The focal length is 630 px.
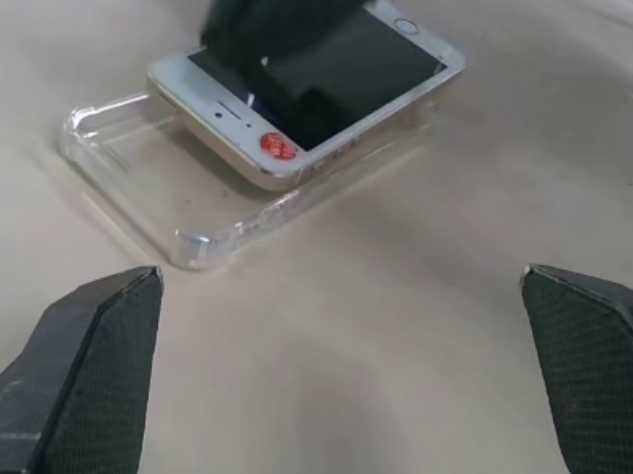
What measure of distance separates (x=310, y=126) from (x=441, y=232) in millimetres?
50

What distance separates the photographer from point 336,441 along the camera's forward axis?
0.130 metres

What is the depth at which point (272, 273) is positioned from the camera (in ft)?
0.529

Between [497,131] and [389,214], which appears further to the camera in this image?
[497,131]

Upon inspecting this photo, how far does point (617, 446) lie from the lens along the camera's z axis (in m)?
0.074

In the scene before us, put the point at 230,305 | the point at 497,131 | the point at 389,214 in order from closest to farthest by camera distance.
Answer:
the point at 230,305
the point at 389,214
the point at 497,131

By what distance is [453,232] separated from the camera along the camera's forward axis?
0.192 metres

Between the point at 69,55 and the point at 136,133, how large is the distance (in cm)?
4.0

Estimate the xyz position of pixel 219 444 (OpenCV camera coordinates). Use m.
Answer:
(-0.019, 0.041, 0.121)

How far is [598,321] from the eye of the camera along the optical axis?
0.265ft

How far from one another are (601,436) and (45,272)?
11.8 centimetres

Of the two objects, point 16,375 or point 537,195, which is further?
point 537,195

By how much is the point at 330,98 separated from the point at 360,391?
0.306ft

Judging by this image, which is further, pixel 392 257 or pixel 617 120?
pixel 617 120

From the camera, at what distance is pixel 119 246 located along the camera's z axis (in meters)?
0.153

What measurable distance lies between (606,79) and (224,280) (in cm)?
22.6

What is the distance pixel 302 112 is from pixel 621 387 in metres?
0.130

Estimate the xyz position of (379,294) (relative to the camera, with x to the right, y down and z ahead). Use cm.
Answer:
(1.6, 1.5, 16.6)

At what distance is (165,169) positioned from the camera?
177 millimetres

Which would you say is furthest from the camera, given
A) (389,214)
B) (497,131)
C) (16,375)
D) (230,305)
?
(497,131)

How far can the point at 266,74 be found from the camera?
0.190 m

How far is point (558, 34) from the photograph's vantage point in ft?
1.022

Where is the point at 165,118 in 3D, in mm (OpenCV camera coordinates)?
(-46, -36, 192)
